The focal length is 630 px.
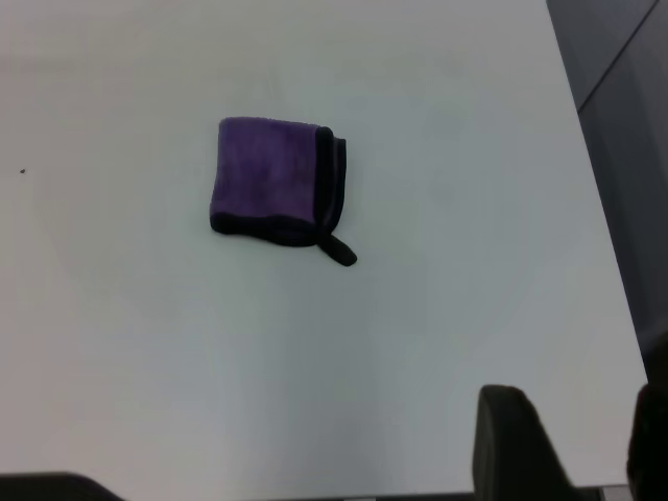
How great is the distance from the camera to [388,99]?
630 mm

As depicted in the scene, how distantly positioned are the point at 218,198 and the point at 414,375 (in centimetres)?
21.8

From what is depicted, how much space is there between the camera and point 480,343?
1.716 feet

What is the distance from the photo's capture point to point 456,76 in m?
0.654

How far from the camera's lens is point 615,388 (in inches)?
20.48

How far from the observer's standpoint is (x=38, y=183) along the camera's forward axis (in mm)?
542

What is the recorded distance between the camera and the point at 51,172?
21.55 inches

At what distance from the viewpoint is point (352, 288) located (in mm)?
532

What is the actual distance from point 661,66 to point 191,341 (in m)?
0.617

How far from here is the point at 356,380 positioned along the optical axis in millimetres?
498

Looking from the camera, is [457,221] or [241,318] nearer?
[241,318]

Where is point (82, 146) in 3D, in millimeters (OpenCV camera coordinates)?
(-216, -96, 563)

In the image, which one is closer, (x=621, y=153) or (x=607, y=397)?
(x=607, y=397)

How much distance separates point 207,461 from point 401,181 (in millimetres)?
296

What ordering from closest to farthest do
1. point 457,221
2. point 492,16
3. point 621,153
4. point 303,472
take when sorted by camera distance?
point 303,472, point 457,221, point 492,16, point 621,153

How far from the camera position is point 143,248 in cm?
52.5

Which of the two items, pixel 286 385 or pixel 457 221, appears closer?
pixel 286 385

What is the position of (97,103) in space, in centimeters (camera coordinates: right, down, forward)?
(-21.1, -13.9, 58.5)

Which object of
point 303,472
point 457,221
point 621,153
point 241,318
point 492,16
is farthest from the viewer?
point 621,153

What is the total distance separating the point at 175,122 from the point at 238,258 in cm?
15.1

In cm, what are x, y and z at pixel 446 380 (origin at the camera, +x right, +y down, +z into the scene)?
(9.4, 9.9, 50.6)

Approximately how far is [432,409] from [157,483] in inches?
8.26

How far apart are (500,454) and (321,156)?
1.573ft
